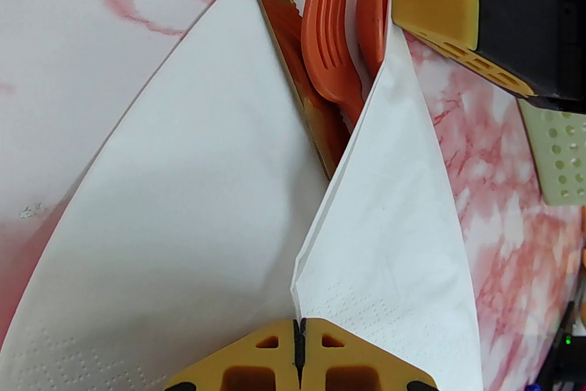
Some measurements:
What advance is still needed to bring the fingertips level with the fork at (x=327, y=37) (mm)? around 55 mm
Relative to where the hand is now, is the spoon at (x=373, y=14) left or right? right
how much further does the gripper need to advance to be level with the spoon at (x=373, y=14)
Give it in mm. around 65 mm
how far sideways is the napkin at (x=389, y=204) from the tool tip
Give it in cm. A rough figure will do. 4 cm to the right
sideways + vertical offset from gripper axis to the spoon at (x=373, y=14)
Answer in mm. 32 mm to the right, 65 mm up
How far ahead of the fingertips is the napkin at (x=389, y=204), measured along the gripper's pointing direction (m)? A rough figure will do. around 0.04 m
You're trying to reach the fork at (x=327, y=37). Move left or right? right
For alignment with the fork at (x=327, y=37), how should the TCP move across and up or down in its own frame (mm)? 16 mm to the right, 59 mm up
